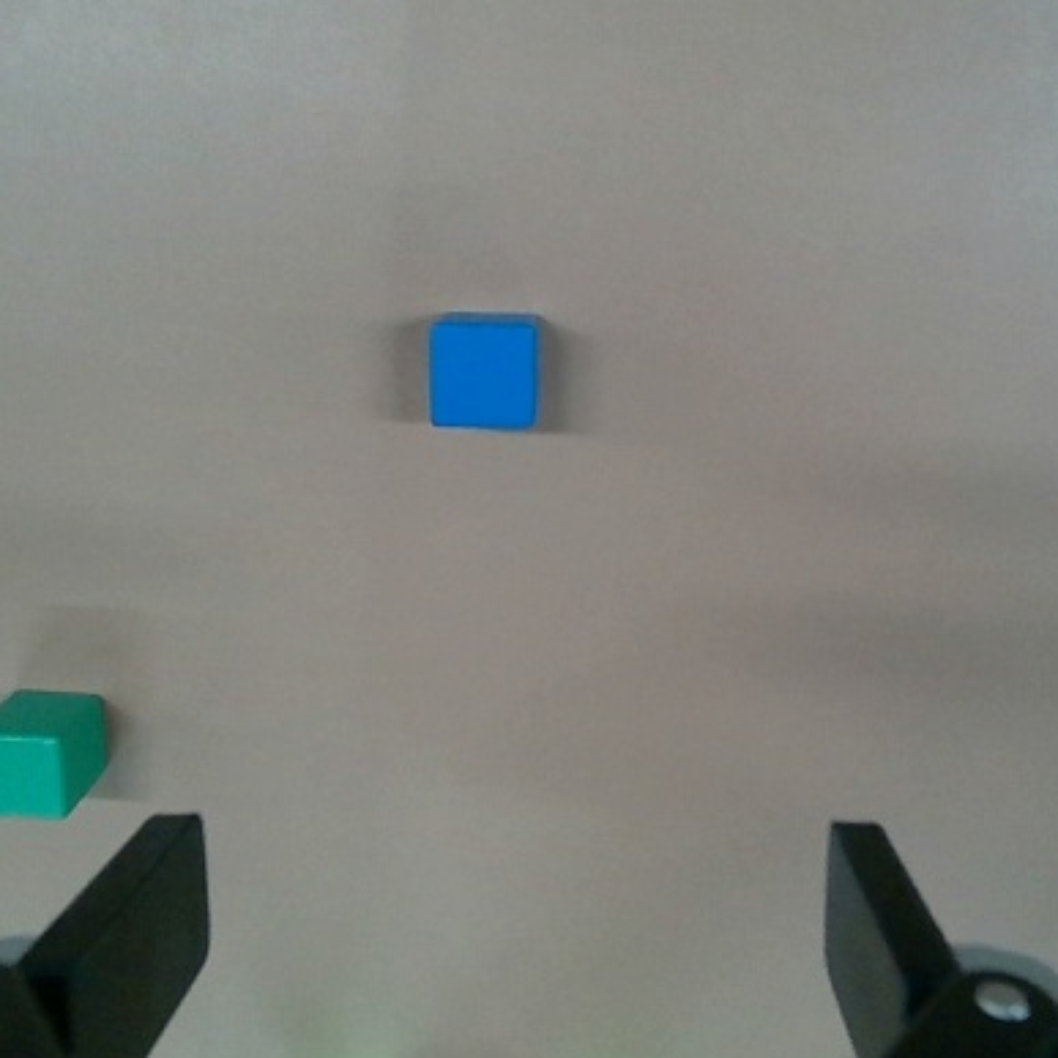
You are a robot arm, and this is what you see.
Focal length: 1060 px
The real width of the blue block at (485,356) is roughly 5 centimeters.
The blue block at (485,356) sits 50 centimeters from the camera.
